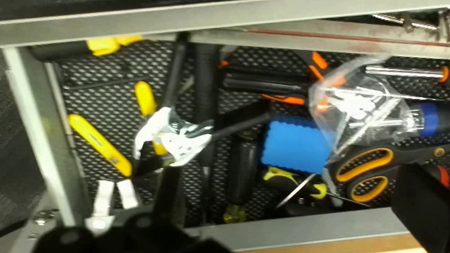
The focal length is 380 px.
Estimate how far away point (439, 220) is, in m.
0.128
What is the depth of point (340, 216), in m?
0.417
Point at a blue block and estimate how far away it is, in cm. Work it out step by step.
Pixel: (297, 144)
Edge pixels: (262, 136), (330, 150)
Size in pixels = sqrt((330 - 262)**2 + (150 - 136)**2) = 69 px
Real size ~ 7.2 cm
Depth = focal length * real size / size in pixels = 380 * 7.2 / 69 = 39.7 cm
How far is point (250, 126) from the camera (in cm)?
38.0
